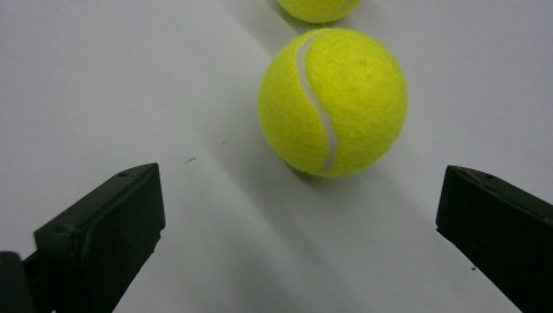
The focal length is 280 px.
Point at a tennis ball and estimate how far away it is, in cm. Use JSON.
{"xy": [333, 99], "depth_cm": 10.1}
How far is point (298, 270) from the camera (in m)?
0.137
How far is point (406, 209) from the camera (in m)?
0.157
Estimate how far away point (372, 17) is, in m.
0.205
